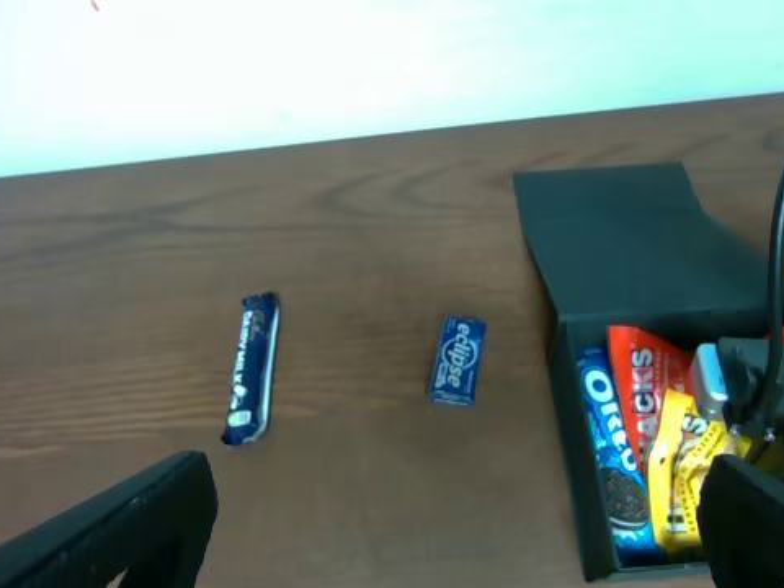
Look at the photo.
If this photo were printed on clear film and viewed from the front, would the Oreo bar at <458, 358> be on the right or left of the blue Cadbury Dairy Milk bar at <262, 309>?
Right.
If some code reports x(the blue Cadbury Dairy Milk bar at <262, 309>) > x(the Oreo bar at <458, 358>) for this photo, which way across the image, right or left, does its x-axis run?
Left.
